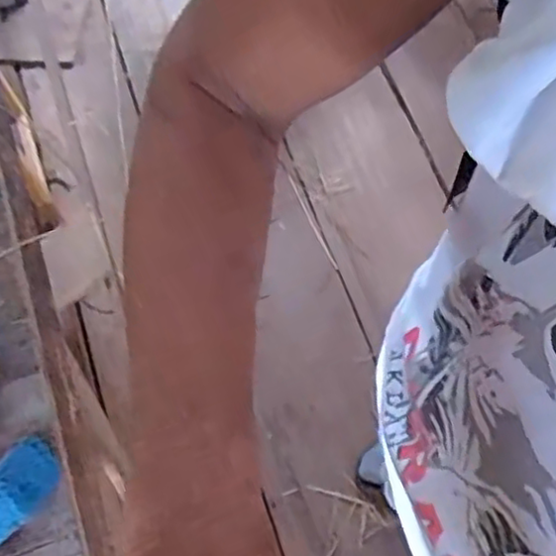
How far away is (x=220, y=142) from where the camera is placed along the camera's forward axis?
1.181 feet

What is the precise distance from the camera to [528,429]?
0.286 m

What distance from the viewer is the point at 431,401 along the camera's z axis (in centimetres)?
38.1

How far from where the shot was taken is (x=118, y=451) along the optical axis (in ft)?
3.001

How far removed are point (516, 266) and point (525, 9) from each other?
11.3 centimetres

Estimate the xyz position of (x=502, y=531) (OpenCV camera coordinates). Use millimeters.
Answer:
(107, 120, 310)

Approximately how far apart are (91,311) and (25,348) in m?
0.709

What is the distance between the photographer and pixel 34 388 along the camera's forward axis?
2.228 feet

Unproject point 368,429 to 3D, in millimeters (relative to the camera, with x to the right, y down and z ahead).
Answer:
(180, 300, 1311)

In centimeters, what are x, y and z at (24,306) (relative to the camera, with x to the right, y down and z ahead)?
(-26.1, 3.1, 71.6)

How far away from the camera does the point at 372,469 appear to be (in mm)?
1280

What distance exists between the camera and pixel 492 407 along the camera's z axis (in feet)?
1.017

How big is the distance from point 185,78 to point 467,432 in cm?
22.9

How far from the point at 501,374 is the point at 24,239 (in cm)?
57.7

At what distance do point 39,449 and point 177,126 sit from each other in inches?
15.97

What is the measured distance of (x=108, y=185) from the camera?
5.639ft

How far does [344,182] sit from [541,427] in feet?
3.997

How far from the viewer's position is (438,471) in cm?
36.9
